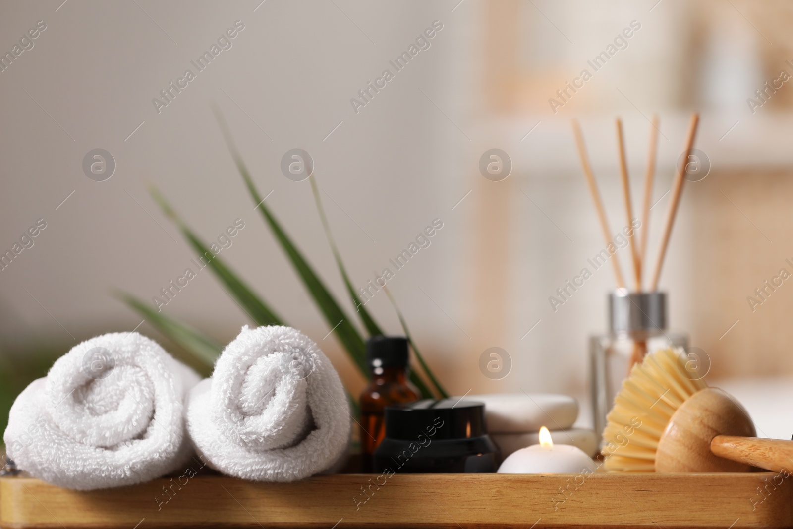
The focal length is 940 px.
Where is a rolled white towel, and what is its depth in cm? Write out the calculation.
Pixel: (269, 408)
Opposite edges: (187, 417), (346, 400)
Size in the image = √((346 − 187)² + (417 − 400)²) = 160 px
True size ≈ 7.7 cm
Distance from the camera = focal length × true size / size in the image = 940 × 7.7 / 160 = 45.2 cm
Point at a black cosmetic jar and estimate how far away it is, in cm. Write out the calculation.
Pixel: (435, 439)
Opposite edges: (380, 443), (489, 439)
Size in the image = √((489 − 380)² + (443 − 439)²) = 109 px
True size ≈ 5.7 cm
Distance from the camera = focal length × true size / size in the image = 940 × 5.7 / 109 = 49.2 cm
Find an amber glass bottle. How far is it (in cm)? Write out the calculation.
Pixel: (384, 390)
Opposite edges: (365, 471), (395, 336)
Size in the image = √((395 − 365)² + (471 − 336)²) = 138 px
True size ≈ 8.5 cm
Distance from the camera = focal length × true size / size in the image = 940 × 8.5 / 138 = 57.9 cm
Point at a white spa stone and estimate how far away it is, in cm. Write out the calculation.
Pixel: (527, 412)
Opposite edges: (466, 399), (577, 412)
Size in the image = √((577 − 466)² + (412 − 399)²) = 112 px
True size ≈ 6.6 cm
Distance from the camera = focal length × true size / size in the image = 940 × 6.6 / 112 = 55.4 cm
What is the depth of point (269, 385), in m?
0.446
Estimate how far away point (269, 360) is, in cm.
44.7
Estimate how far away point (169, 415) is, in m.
0.458
